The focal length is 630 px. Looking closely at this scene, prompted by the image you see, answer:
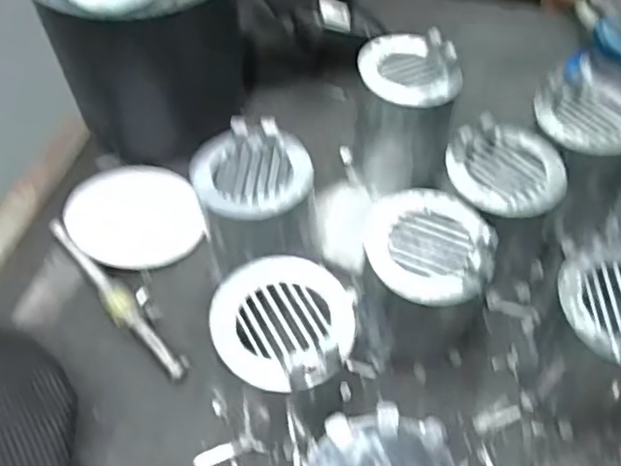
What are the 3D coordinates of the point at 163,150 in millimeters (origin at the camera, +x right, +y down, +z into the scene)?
(-144, -81, 628)

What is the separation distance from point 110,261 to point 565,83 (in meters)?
0.414

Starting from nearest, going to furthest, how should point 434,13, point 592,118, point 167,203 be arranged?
point 592,118 → point 167,203 → point 434,13

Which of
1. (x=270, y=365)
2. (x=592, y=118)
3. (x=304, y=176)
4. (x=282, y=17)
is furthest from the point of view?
(x=282, y=17)

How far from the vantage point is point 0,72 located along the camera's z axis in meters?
1.346

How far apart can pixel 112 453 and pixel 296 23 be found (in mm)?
466

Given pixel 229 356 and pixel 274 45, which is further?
pixel 274 45

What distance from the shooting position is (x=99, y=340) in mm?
507

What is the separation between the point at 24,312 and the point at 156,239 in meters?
0.123

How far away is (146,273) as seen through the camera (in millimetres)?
552

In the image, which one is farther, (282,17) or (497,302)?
(282,17)

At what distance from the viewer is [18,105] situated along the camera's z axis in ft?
4.533

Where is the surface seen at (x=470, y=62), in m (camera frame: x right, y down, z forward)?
(0.190, -0.201, 0.748)

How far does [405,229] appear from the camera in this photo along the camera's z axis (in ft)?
1.448

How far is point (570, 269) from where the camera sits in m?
0.420

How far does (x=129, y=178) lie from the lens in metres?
0.624

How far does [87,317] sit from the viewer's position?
20.65 inches

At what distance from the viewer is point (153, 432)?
46.1cm

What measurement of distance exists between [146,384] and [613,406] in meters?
0.352

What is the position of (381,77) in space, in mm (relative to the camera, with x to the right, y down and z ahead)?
(61, -134, 546)

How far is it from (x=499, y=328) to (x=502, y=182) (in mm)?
126

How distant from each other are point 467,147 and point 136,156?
0.330 meters
